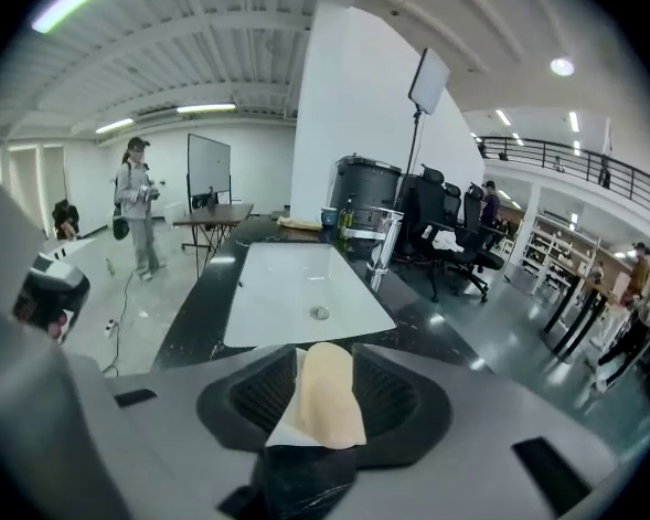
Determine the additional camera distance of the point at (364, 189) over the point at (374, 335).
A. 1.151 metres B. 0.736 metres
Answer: A
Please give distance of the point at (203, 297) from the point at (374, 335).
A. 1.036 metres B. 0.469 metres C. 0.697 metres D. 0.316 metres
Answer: D
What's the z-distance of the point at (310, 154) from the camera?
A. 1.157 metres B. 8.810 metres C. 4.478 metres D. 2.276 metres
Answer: A
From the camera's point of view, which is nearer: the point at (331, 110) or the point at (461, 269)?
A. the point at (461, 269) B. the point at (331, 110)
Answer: B
